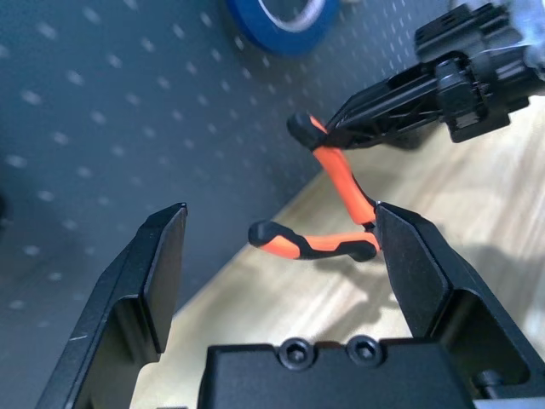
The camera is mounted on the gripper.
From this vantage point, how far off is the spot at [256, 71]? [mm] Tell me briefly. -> Looks like 278 millimeters.
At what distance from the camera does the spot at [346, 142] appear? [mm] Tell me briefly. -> Depth: 222 millimeters.
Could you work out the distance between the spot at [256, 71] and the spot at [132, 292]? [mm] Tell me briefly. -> ~240 millimeters
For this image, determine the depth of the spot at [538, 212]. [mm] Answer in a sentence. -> It's 333 millimeters away.
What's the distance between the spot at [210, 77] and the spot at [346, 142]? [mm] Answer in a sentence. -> It comes to 111 millimeters.
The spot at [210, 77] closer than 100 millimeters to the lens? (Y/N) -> N
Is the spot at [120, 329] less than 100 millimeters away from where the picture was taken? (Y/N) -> Y
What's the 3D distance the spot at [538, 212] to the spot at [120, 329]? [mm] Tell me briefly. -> Roughly 396 millimeters in a straight line.
